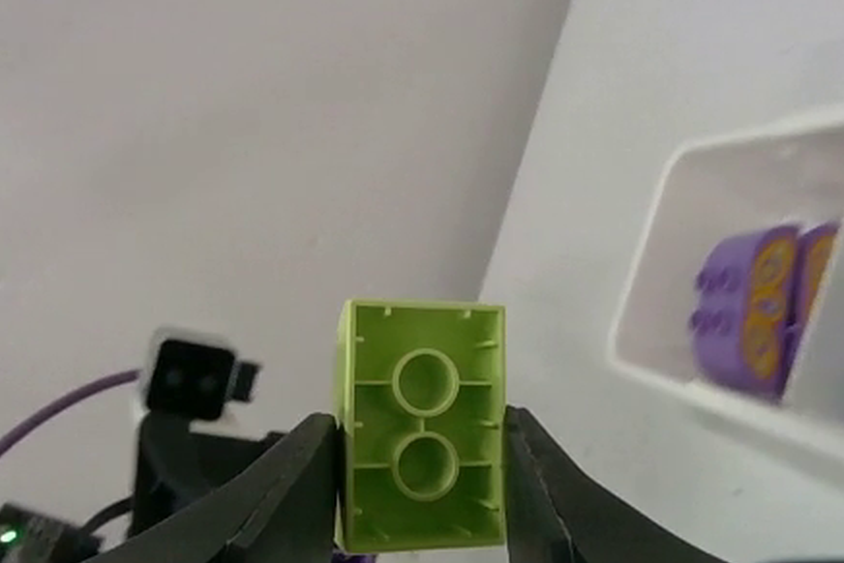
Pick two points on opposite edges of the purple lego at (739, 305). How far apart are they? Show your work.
Physical size ~ 3.4 cm
Edges: (699, 302), (792, 311)
Size in the image = sqrt((792 - 699)**2 + (311 - 302)**2) = 93 px
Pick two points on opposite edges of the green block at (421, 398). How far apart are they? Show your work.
Physical size ~ 4.5 cm
Edges: (421, 302), (421, 548)
Size in the image = 548 - 302 = 246 px
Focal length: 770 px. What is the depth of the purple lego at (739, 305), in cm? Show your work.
Depth = focal length * physical size / size in the image = 770 * 3.4 / 93 = 28.2 cm
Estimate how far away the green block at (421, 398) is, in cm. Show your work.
Depth = focal length * physical size / size in the image = 770 * 4.5 / 246 = 14.1 cm
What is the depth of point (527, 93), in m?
0.825
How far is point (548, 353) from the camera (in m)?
0.551
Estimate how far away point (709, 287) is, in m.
0.287
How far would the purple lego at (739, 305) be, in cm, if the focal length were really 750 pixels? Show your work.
Depth = focal length * physical size / size in the image = 750 * 3.4 / 93 = 27.4 cm
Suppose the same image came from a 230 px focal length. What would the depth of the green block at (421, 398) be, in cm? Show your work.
Depth = focal length * physical size / size in the image = 230 * 4.5 / 246 = 4.2 cm
